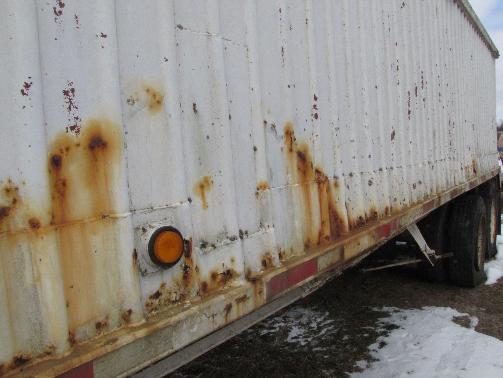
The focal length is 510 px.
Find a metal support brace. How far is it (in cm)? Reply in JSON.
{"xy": [422, 244], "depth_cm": 414.9}
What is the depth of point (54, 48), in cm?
148.0
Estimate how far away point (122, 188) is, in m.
1.59
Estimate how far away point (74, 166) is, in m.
1.51
